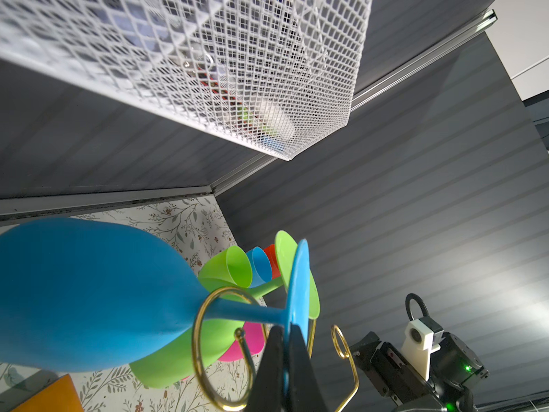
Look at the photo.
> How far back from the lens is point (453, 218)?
The camera is separated from point (453, 218) by 0.678 m.
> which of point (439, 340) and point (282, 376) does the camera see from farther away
Between point (439, 340) and point (282, 376), the more distant from the lens is point (439, 340).
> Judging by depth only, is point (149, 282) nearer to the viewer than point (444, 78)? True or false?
true
